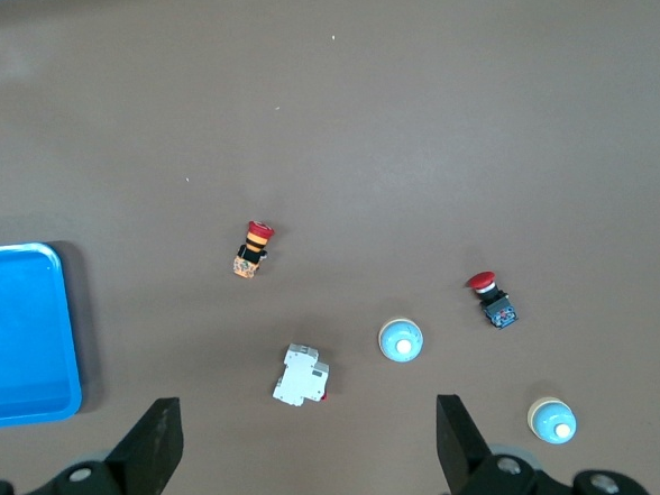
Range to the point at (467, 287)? approximately 639 mm
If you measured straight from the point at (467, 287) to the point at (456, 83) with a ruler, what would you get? approximately 296 mm
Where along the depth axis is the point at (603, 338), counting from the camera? approximately 639 mm
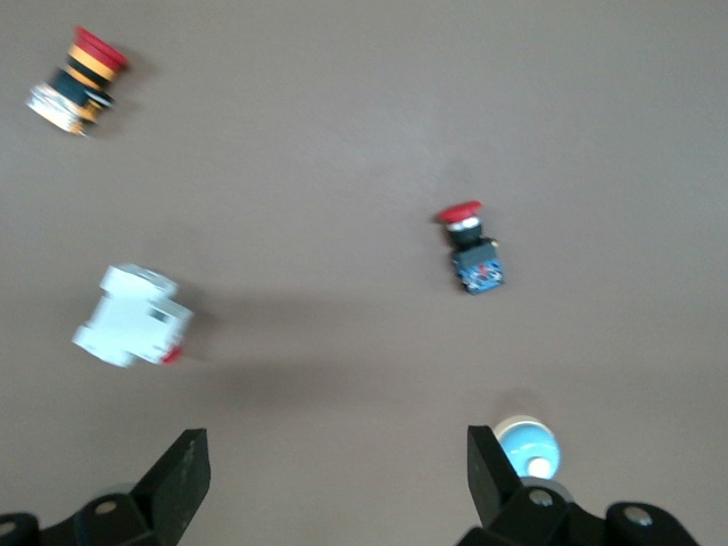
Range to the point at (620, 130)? approximately 406 mm
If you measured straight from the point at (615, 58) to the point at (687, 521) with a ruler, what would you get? approximately 475 mm
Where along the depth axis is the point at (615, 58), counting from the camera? approximately 398 mm
